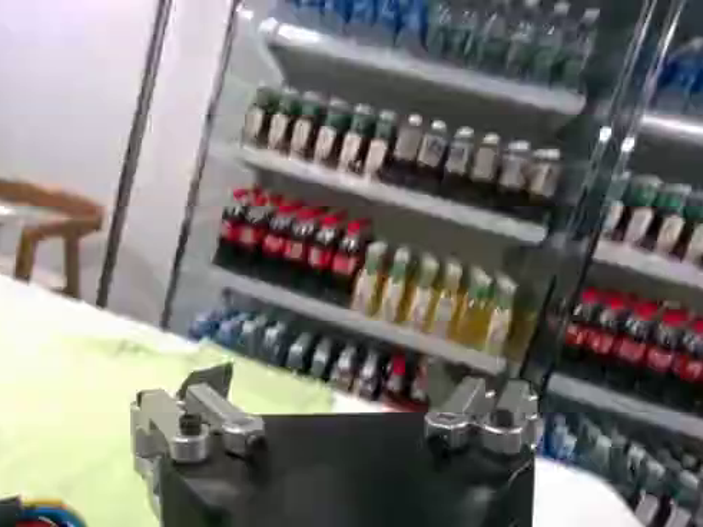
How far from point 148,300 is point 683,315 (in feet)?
6.284

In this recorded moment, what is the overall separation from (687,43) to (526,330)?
81.8 centimetres

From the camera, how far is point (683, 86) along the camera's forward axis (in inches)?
48.43

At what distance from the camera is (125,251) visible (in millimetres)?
2011

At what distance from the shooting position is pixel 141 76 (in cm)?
193.3

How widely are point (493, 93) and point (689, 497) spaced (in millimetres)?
1148

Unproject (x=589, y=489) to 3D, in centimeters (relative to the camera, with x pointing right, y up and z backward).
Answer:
(26.3, -25.0, -53.6)

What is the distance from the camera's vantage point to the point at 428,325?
51.49 inches

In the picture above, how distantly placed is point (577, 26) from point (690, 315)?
83.3cm

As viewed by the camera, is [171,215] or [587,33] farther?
[171,215]

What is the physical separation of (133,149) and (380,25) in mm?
1210

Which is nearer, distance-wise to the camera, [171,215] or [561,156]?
[561,156]

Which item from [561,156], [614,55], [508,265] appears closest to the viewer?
[614,55]

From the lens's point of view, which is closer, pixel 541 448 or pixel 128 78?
pixel 541 448

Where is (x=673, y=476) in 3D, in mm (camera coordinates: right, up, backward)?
(832, -551, -1267)

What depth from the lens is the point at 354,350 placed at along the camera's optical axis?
57.67 inches

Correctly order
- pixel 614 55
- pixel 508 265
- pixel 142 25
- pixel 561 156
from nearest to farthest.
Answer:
pixel 614 55 → pixel 561 156 → pixel 508 265 → pixel 142 25

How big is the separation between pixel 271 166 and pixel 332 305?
42.4 cm

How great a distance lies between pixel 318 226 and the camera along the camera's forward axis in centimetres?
135.7

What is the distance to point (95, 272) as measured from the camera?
2034 mm

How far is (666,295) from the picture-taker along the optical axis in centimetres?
151.6

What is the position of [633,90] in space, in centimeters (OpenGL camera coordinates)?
(61.9, 37.9, -108.9)

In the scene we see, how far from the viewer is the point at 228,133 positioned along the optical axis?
4.465ft
